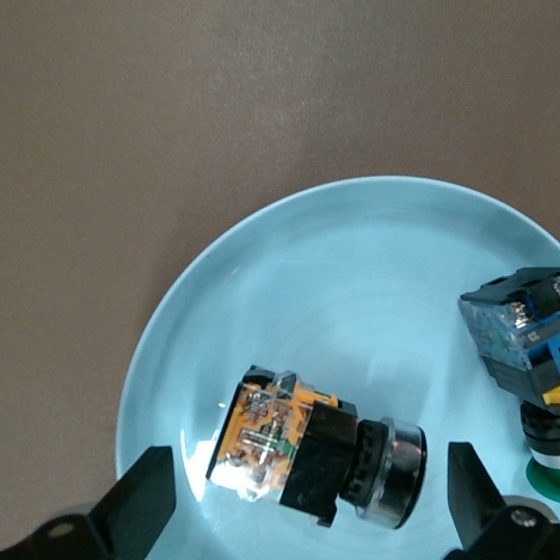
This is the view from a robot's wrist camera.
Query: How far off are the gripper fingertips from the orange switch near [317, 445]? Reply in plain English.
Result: The straight-line distance between the gripper tips and the orange switch near [317, 445] is 2.4 cm.
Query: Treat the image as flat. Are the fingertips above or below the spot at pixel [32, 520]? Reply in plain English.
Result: In the image, the fingertips are above the spot at pixel [32, 520].
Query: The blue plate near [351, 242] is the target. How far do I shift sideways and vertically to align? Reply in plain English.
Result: The sideways and vertical offset from the gripper's axis to the blue plate near [351, 242] is 1.4 cm right and 7.4 cm up.
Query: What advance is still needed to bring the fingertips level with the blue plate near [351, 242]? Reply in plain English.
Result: The gripper's remaining advance to be level with the blue plate near [351, 242] is 1.7 cm.
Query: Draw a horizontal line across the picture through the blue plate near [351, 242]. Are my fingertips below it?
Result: Yes.
